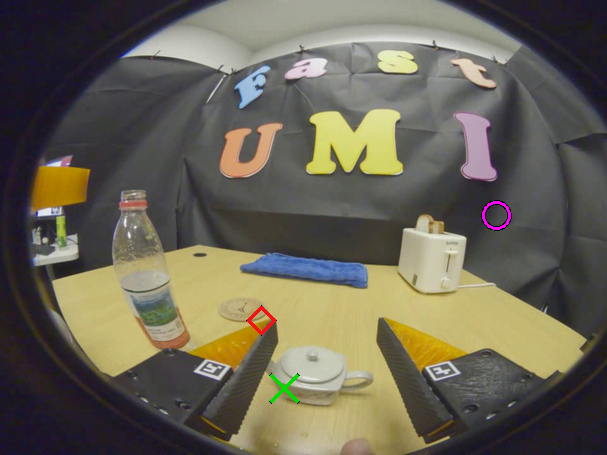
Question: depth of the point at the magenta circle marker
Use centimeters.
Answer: Roughly 52.2 cm

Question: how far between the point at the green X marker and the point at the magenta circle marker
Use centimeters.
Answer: Roughly 85.7 cm

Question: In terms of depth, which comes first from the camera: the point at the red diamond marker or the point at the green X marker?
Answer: The point at the green X marker

